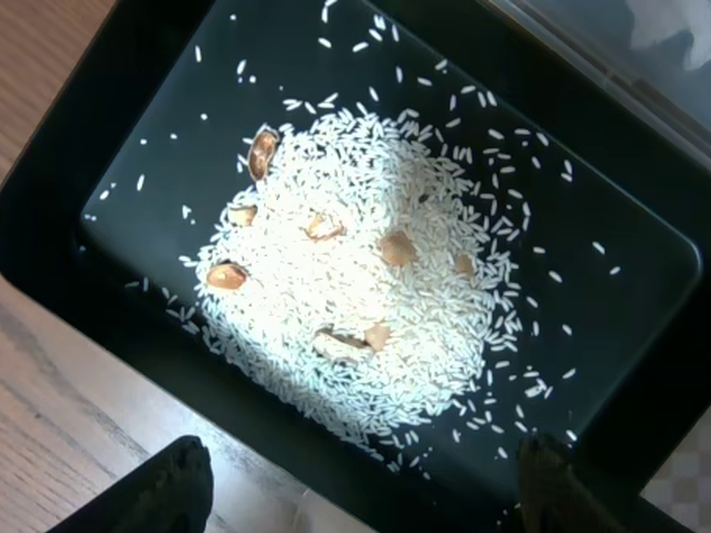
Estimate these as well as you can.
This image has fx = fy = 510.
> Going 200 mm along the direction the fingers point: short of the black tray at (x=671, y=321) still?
No
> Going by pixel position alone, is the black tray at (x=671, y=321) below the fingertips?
No.
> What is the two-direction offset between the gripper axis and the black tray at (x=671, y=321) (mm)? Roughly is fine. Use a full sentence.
To center the black tray at (x=671, y=321) on the tool axis, the gripper moves 144 mm right and 46 mm down.
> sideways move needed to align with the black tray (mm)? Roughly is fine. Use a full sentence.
I need to move sideways to line up with the black tray, and the move is 144 mm right.
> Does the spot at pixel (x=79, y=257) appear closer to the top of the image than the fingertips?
Yes.
